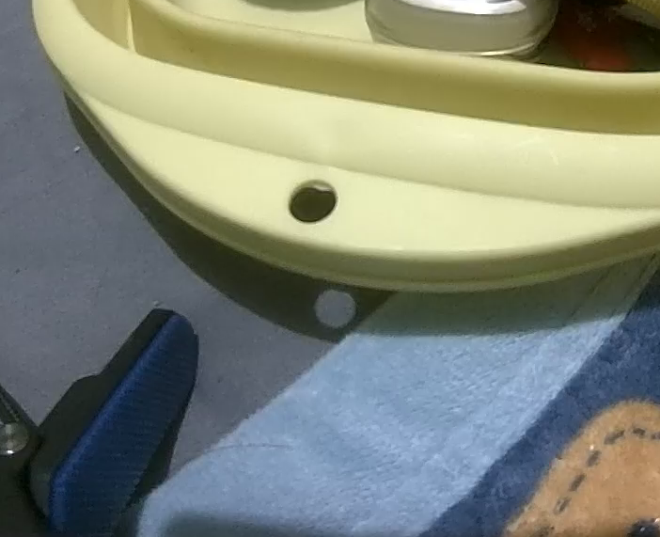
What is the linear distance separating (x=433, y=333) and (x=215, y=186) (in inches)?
1.92

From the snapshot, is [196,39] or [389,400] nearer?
[389,400]

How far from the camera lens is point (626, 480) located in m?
0.09

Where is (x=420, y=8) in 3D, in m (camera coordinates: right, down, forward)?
(0.018, -0.055, 0.112)

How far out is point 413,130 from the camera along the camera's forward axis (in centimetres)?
8.8

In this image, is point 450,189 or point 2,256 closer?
point 450,189

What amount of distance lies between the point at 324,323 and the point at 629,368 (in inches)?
2.39

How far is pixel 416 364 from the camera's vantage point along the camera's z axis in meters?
0.11

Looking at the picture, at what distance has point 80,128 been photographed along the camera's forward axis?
149 mm

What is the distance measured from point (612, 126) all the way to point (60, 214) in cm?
13.1

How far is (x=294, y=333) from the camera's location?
0.11 meters

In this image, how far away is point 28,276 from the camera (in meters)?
0.13

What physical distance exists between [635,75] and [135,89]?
0.321 feet

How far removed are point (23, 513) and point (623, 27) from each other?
0.15 m

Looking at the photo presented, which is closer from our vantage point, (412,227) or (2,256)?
(412,227)

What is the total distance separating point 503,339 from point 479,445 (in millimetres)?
21

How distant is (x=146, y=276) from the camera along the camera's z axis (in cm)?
12.5

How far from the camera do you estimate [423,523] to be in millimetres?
93

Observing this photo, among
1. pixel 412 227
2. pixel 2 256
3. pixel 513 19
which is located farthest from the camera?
pixel 2 256

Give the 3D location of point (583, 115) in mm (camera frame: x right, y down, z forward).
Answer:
(48, -28, 97)

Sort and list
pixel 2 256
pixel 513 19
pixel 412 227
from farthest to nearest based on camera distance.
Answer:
pixel 2 256 → pixel 513 19 → pixel 412 227

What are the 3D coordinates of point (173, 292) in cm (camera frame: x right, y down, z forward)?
(-3.4, 0.6, 12.2)

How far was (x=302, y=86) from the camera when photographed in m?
0.12
